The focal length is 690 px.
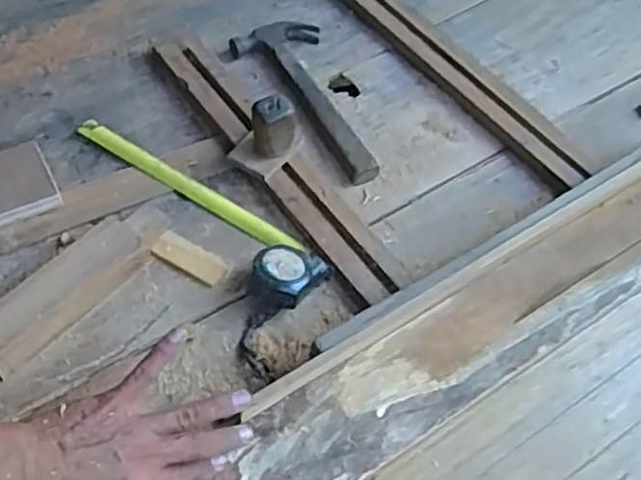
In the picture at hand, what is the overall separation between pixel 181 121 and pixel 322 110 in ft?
0.536

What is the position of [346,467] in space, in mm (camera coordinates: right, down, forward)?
(21, 182, 551)

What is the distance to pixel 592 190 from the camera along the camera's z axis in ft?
2.341

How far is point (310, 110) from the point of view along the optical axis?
31.41 inches

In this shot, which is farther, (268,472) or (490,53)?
(490,53)

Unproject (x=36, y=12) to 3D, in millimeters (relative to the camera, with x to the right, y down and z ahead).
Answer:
(-377, -301, 896)

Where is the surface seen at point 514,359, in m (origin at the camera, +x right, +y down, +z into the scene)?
(0.172, 0.106, 0.620)

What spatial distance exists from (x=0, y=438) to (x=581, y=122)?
0.723 m

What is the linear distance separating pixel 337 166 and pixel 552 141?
0.245 metres

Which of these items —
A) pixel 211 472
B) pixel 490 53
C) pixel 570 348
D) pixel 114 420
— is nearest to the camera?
pixel 114 420

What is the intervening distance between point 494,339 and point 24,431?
39.0 cm

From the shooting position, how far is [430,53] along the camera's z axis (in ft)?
2.920

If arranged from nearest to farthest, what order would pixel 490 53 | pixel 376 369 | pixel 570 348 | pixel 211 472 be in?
pixel 211 472 → pixel 376 369 → pixel 570 348 → pixel 490 53

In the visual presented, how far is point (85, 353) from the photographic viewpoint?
61.3cm

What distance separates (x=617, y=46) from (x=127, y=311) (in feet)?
2.390

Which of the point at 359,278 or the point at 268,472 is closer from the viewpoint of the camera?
the point at 268,472

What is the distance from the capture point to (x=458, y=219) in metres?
0.737

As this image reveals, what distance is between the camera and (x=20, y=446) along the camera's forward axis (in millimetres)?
426

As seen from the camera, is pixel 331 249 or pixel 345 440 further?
pixel 331 249

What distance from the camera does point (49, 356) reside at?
0.607 metres

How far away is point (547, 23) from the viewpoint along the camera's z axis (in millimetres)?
952

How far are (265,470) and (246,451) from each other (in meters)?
0.021

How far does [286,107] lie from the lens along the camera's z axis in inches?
27.22
